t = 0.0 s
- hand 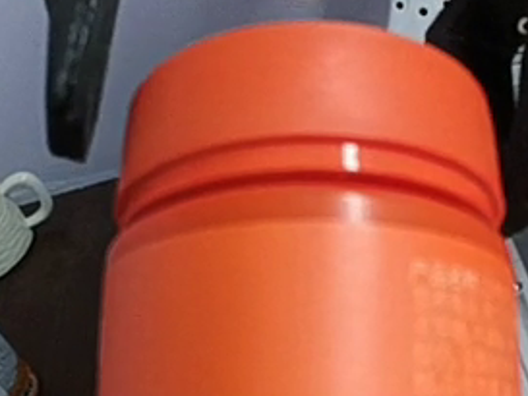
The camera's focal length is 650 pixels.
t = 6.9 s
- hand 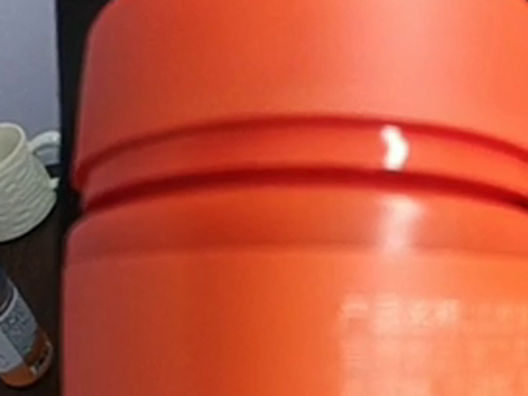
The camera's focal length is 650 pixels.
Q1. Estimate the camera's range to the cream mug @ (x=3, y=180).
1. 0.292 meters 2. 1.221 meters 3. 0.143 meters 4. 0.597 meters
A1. 4

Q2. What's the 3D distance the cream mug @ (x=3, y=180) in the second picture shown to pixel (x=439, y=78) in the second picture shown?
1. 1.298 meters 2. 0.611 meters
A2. 2

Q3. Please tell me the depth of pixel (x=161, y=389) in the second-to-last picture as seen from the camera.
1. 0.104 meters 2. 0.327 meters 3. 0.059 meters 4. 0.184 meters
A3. 3

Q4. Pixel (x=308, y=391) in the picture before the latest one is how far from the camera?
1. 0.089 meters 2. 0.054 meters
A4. 2

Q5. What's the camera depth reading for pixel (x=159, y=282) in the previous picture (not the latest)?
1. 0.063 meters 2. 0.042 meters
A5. 1

